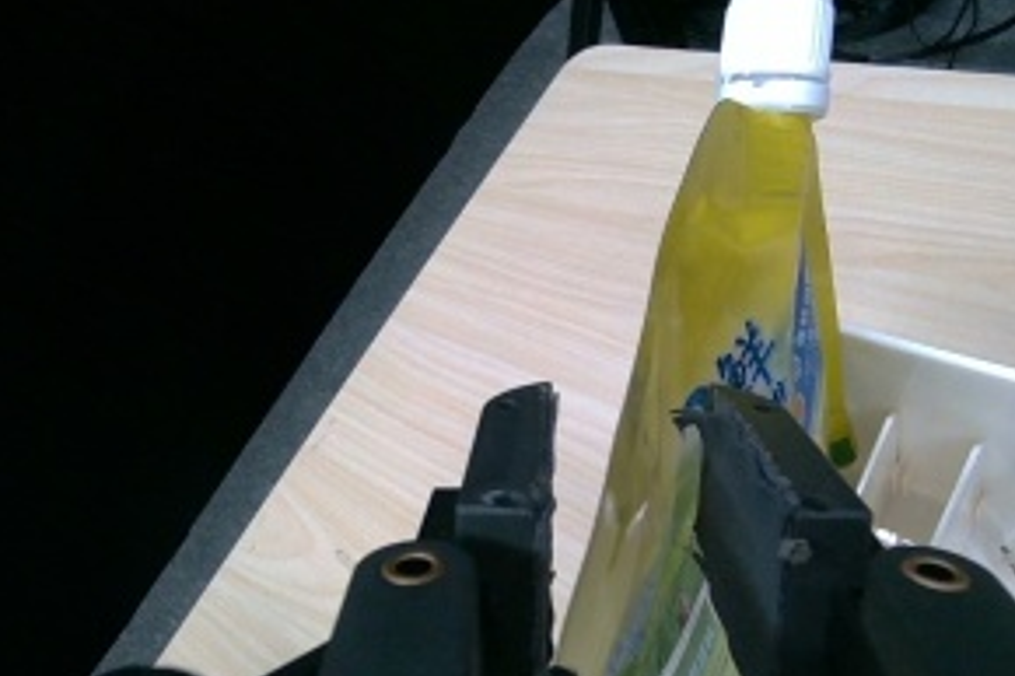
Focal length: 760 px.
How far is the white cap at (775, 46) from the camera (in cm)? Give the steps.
True size ≈ 1.4 cm
Endpoints: (723, 44), (828, 50)
Size in pixels = √((828 − 723)² + (50 − 44)²) = 105 px
Distance from the camera = focal length × true size ÷ size in pixels = 760 × 1.4 ÷ 105 = 10.1 cm
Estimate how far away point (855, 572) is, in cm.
7.4
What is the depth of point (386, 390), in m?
0.420
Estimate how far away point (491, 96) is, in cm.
148.7
